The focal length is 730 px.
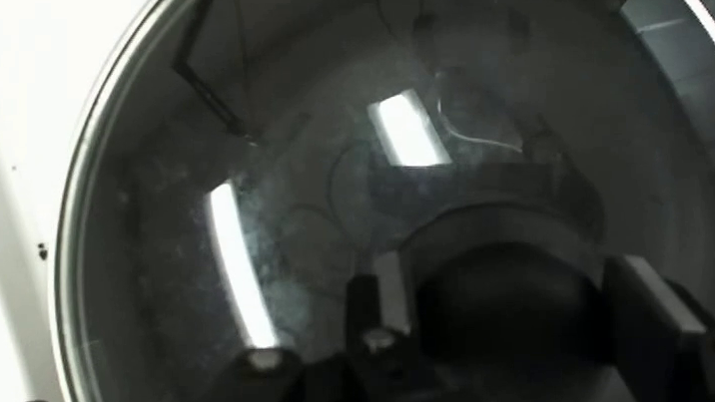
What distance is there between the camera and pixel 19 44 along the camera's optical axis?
322 millimetres

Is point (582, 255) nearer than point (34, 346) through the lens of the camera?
Yes

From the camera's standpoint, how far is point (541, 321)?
157 mm

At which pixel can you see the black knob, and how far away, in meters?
(511, 307), 0.158 meters

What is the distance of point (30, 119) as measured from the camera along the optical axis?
32.5cm

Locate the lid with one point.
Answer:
[330,80]

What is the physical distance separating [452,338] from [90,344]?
114 millimetres

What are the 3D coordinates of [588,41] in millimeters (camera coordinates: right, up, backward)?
(71, 49, -226)

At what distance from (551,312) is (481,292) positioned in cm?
1.6

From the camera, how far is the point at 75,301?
0.704 ft

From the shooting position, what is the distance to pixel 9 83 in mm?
324

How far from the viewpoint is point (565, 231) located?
0.563ft

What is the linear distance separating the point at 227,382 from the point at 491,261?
0.072 metres

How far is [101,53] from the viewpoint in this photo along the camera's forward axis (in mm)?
320

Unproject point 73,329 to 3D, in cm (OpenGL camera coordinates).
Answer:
(-8.2, -3.7, -21.3)

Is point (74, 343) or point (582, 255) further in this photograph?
point (74, 343)

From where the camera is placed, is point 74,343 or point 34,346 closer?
point 74,343

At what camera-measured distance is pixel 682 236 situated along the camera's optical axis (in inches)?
8.83
